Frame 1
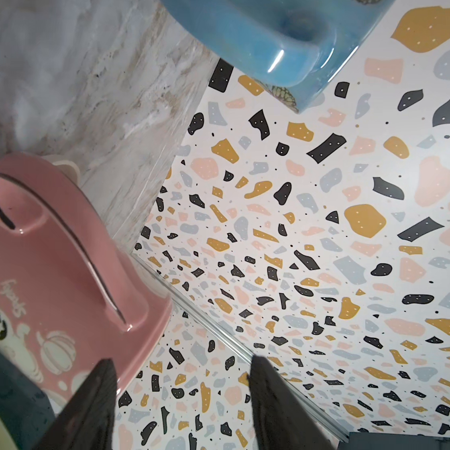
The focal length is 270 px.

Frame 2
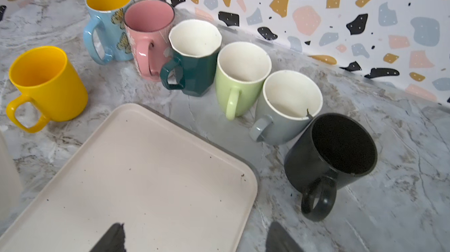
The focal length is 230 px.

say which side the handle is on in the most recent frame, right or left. left
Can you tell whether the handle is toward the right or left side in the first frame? left
